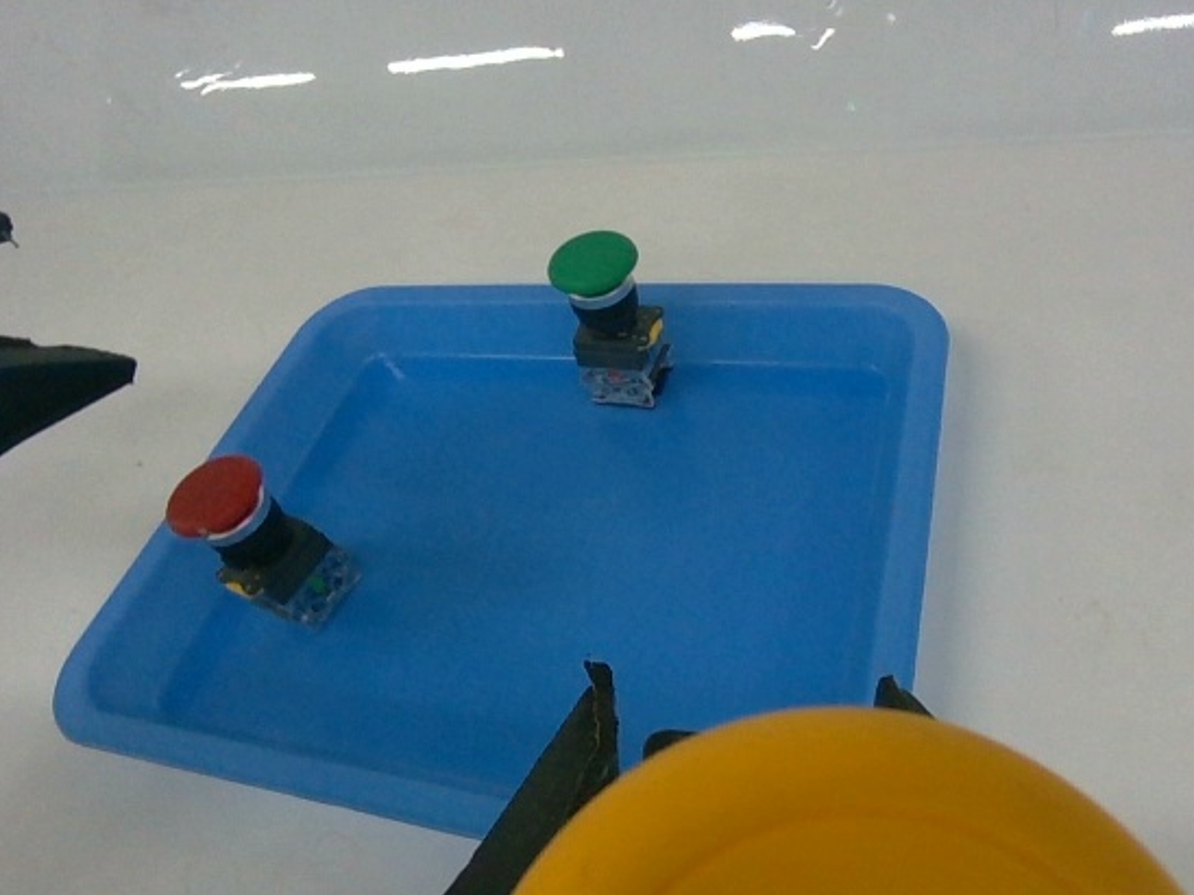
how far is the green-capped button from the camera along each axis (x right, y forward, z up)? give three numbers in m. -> (-0.027, 0.356, 0.106)
